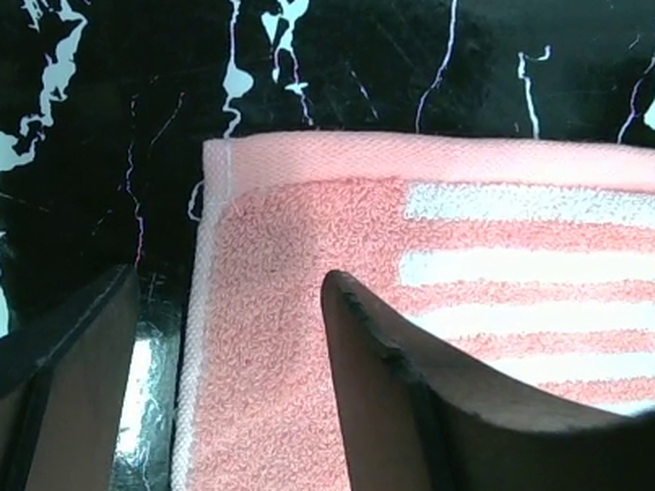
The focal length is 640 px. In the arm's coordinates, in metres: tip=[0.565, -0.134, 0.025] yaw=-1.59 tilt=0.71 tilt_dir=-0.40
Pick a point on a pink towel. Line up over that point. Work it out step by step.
Pink towel: pixel (589, 269)
Going straight down, the gripper lands at: (217, 272)
Gap right in the picture ≈ 0.115 m
Gap up in the picture ≈ -0.007 m
Picture right, in the arm's axes = (cos(yaw), sin(yaw)) = (cos(-1.59), sin(-1.59)) = (-0.019, -1.000)
Picture up, in the arm's axes = (-sin(yaw), cos(yaw)) = (1.000, -0.019)
Move = gap right × picture right + gap up × picture up = 0.115 × (-0.019, -1.000) + (-0.007) × (1.000, -0.019) = (-0.009, -0.115) m
Goal = tip + move = (0.565, -0.134) + (-0.009, -0.115) = (0.556, -0.249) m
Distance to move = √((-0.009)² + (-0.115)²) = 0.115 m
Lined up before moving (within 0.02 m)? 0.115 ≥ 0.02, so no
